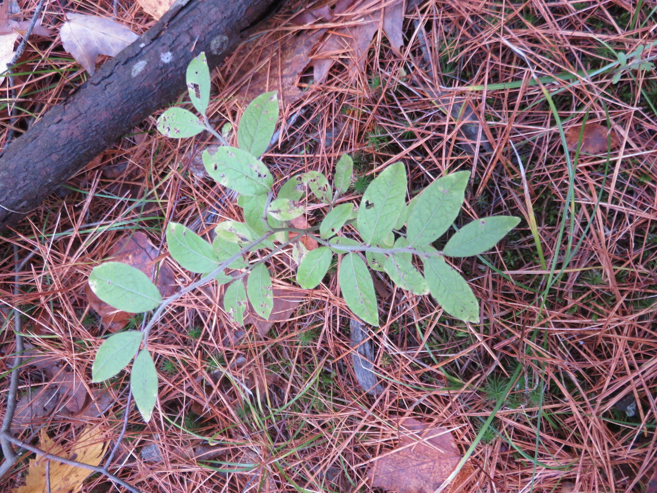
From where this photo was taken, how far away is the green leaf located at 381,203? Answer: 0.235 metres
What is the direct line distance between the green leaf located at 381,203 and the surface at 81,110? Answer: 0.260 metres
Is the surface at 451,384 less than 0.2 metres from the camera? True or false? Answer: false
In this picture, how far from the camera is the surface at 81,110? Answer: 0.352 metres
